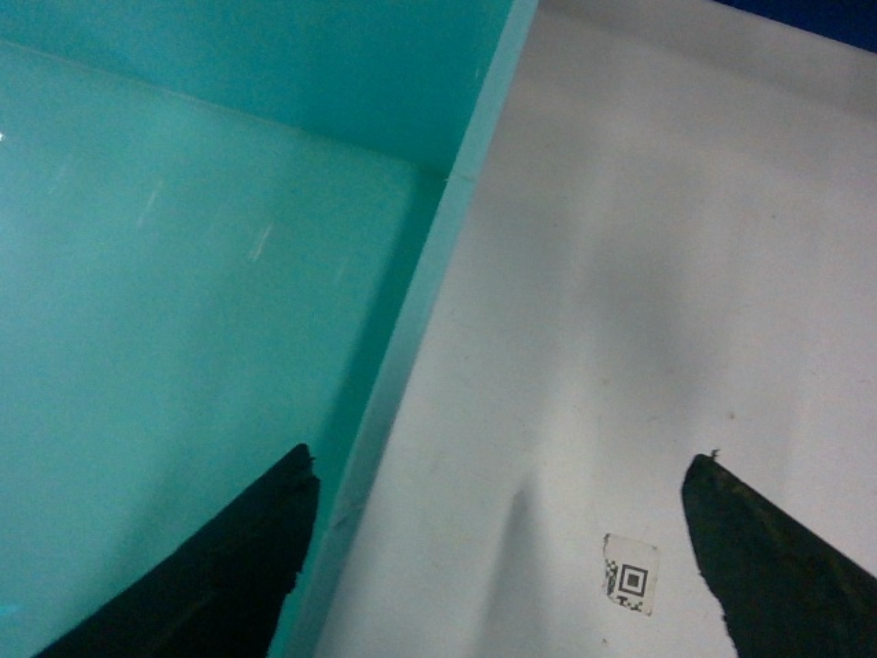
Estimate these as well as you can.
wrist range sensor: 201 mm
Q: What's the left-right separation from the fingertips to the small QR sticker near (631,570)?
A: right: 4.5 cm
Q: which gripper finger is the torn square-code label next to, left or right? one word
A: Right
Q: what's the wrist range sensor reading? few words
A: It reads 201 mm
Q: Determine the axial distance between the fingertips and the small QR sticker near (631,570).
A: approx. 3.0 cm
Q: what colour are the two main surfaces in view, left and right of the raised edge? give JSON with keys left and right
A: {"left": "teal", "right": "white"}
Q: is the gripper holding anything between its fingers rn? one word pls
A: No
